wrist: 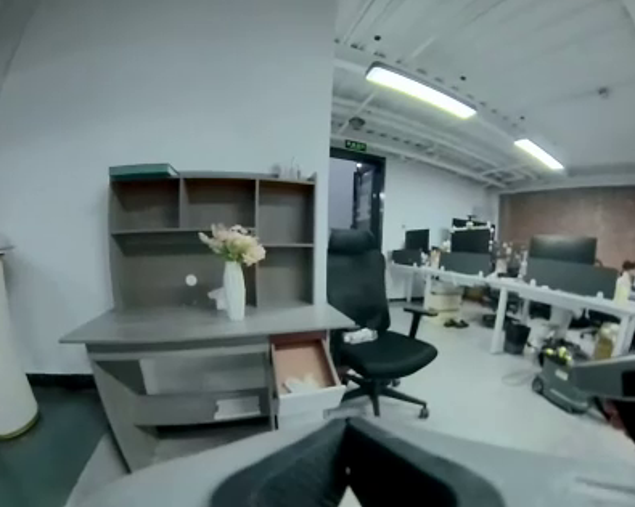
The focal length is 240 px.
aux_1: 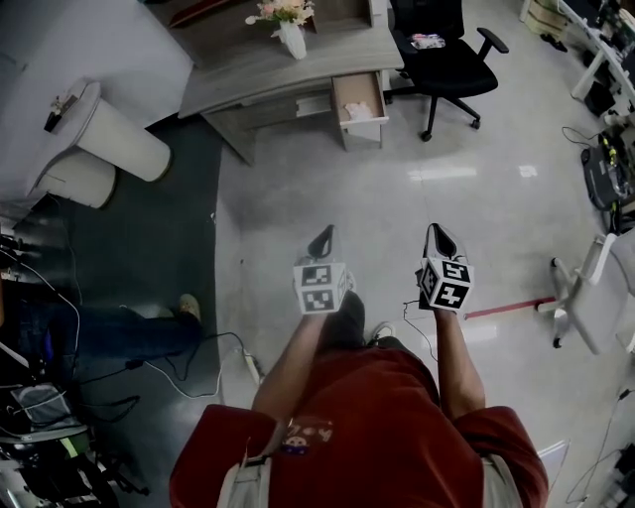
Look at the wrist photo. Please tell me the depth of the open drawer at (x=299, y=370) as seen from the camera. 0.761 m
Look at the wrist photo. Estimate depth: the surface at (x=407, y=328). 2.764 m
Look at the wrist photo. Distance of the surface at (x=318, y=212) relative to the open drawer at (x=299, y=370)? 0.729 m
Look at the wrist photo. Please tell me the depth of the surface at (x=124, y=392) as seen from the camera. 0.740 m
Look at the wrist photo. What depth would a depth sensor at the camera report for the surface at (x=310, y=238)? 1.118 m
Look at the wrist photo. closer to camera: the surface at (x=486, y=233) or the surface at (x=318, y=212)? the surface at (x=318, y=212)
